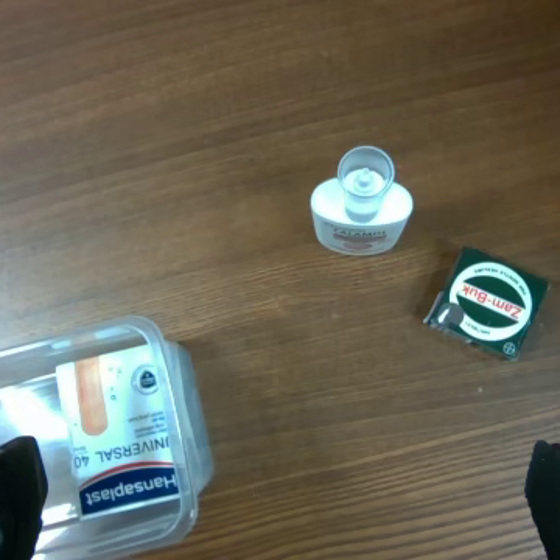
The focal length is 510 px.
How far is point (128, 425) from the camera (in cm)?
34.6
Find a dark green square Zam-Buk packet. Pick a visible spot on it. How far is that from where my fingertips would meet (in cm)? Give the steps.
Where the fingertips would meet: at (297, 463), depth ~ 9.5 cm
Dark green square Zam-Buk packet: at (487, 302), depth ~ 35.8 cm
Ahead = object depth - fingertip depth = 35.8 - 9.5 = 26.3 cm
Right of the fingertips ~ 13.4 cm
Down from the fingertips ~ -1.8 cm
Total distance = sqrt(ahead**2 + right**2 + down**2) = sqrt(26.3**2 + 13.4**2 + (-1.8)**2) = 29.6 cm
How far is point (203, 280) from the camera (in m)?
0.408
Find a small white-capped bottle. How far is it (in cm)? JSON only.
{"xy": [360, 203], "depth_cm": 28.8}
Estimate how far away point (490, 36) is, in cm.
42.8
